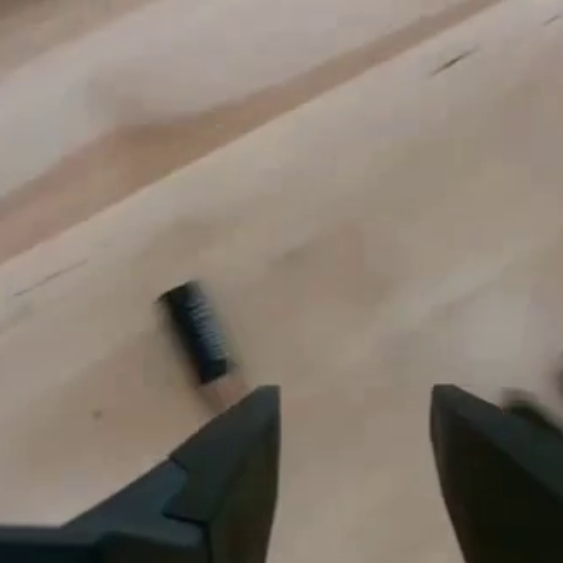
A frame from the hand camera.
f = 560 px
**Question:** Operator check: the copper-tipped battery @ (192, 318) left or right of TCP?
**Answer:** left

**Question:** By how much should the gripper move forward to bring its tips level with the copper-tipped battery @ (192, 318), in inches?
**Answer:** 3.3 in

